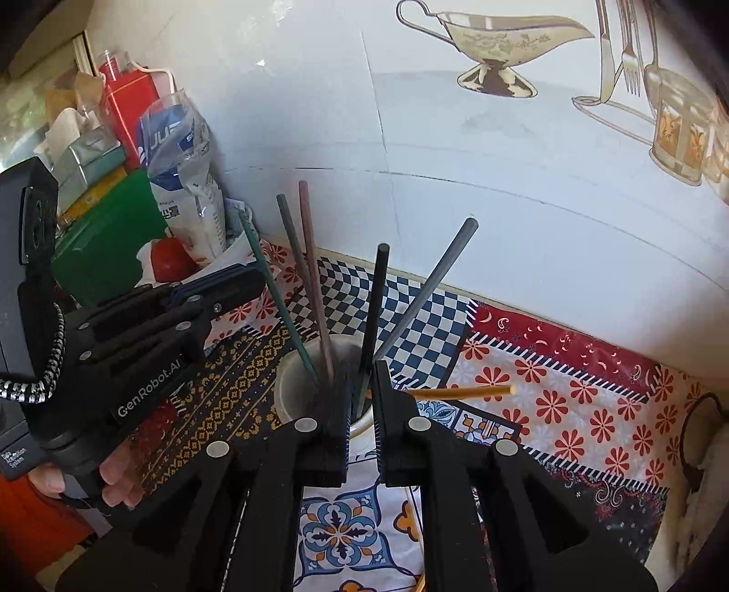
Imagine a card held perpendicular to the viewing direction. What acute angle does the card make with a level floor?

42°.

